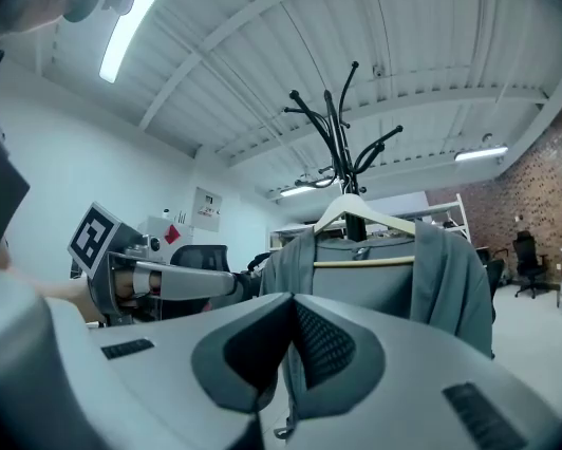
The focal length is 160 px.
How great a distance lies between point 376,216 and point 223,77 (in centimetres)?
179.6

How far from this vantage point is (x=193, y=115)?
1.657 meters

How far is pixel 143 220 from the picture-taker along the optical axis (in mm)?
1586

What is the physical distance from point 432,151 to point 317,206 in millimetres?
2635

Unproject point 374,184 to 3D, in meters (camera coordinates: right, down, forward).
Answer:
(1.984, -0.855, 2.993)

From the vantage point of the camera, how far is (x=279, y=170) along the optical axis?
117.93 inches

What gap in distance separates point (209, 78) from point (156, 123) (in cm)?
110.0

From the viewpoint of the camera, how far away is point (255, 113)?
159.6 cm

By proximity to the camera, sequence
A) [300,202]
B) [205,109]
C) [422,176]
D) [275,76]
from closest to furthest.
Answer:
1. [275,76]
2. [205,109]
3. [422,176]
4. [300,202]

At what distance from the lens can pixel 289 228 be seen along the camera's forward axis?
3.408m

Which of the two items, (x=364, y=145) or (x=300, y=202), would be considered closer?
(x=364, y=145)

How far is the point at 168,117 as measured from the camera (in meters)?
1.615

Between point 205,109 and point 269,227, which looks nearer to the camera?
point 205,109

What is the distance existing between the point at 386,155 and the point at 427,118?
3.197ft

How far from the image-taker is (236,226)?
8.677ft

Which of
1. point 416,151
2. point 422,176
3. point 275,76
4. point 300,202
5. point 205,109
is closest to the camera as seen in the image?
point 275,76

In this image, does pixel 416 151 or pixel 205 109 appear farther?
pixel 416 151

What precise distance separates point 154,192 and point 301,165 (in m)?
2.330

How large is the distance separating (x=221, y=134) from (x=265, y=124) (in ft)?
2.522

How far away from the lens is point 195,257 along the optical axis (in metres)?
0.779

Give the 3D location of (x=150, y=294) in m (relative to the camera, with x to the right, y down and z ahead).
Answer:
(-0.110, 0.059, 0.110)

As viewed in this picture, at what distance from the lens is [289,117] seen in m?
1.760

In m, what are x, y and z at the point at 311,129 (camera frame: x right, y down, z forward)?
(0.376, -1.227, 1.815)
